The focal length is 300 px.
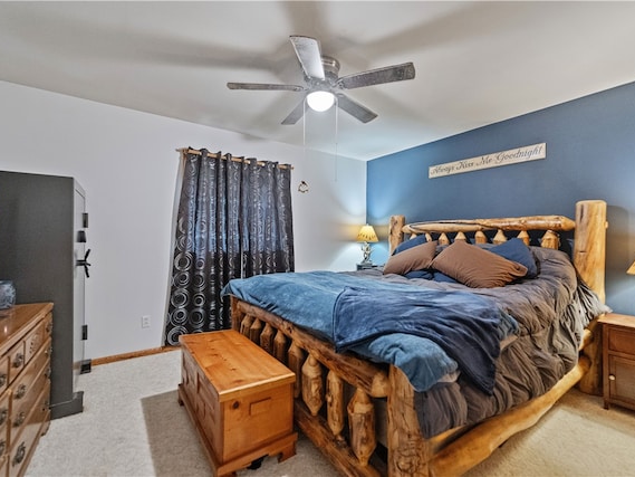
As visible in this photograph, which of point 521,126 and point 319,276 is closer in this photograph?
point 319,276

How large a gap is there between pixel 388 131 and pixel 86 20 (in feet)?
9.19

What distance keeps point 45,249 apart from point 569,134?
4157mm

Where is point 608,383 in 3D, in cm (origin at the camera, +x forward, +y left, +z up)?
(208, -199, -99)

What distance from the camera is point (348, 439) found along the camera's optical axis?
145 cm

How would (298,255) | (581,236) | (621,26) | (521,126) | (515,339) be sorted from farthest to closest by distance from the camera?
1. (298,255)
2. (521,126)
3. (581,236)
4. (621,26)
5. (515,339)

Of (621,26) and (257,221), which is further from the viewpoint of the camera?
(257,221)

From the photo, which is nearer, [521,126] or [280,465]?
[280,465]

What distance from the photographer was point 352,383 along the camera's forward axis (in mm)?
1304

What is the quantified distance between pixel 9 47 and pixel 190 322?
2530mm

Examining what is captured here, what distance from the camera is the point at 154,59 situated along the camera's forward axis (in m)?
2.09

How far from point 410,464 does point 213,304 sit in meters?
2.58

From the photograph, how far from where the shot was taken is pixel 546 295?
189 centimetres

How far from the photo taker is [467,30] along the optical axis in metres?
1.81

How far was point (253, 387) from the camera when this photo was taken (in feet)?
4.69

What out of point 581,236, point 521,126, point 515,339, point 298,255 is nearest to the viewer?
point 515,339

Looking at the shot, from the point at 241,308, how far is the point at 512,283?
2090 millimetres

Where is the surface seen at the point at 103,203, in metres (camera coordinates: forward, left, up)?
(2.77, 2.02, 0.33)

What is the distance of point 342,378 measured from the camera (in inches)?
54.6

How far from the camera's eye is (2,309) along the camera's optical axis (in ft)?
5.21

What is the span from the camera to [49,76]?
2.30 metres

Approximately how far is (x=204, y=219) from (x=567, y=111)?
361cm

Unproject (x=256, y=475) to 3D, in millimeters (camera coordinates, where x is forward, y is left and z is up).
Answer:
(1462, 302, -1162)
